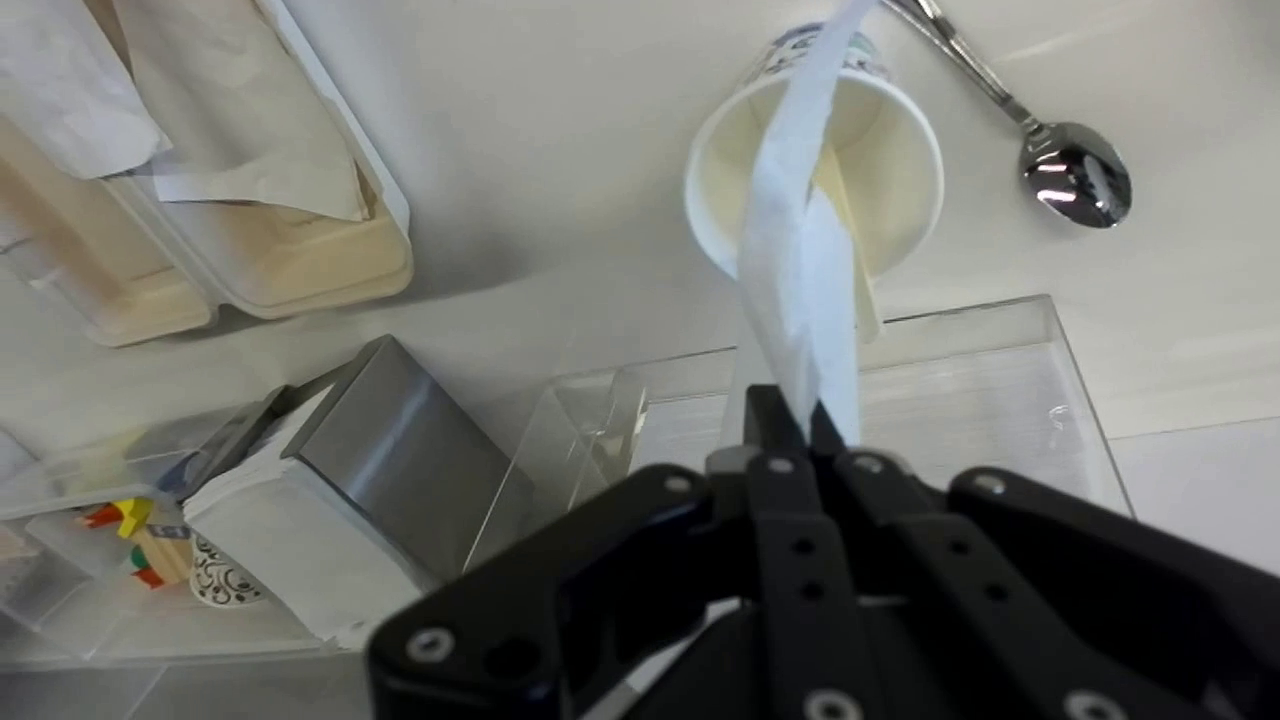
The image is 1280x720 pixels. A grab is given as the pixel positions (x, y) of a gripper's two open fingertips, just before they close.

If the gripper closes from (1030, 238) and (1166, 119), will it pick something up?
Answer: Yes

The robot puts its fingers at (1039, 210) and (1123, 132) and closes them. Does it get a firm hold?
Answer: Yes

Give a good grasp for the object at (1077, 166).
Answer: [[1027, 214], [1125, 117]]

